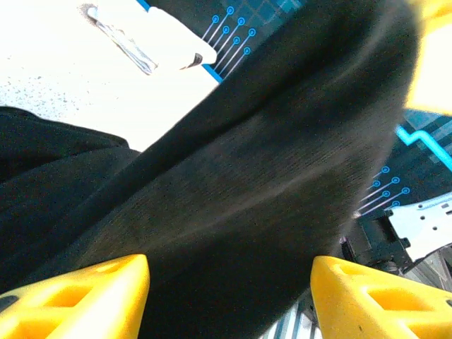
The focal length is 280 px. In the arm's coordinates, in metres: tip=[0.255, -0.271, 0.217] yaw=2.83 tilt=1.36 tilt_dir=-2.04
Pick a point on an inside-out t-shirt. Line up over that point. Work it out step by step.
Inside-out t-shirt: pixel (268, 191)
Going straight down, the gripper lands at: (229, 270)
Error right in the picture ~ -0.007 m (measured in the arm's xy plane; from this camera angle, the point appears right of the landing spot)
Error up in the picture ~ 0.011 m
Picture right, in the arm's axes = (cos(yaw), sin(yaw)) = (cos(2.83), sin(2.83)) = (-0.952, 0.307)
Picture up, in the arm's axes = (-sin(yaw), cos(yaw)) = (-0.307, -0.952)
Move = error right * picture right + error up * picture up = -0.007 * (-0.952, 0.307) + 0.011 * (-0.307, -0.952) = (0.003, -0.013) m
New position = tip + move = (0.255, -0.271) + (0.003, -0.013) = (0.258, -0.284) m
Distance to move = sqrt(0.003**2 + (-0.013)**2) = 0.013 m
Lined up to begin with (within 0.02 m)? 0.013 < 0.02, so yes
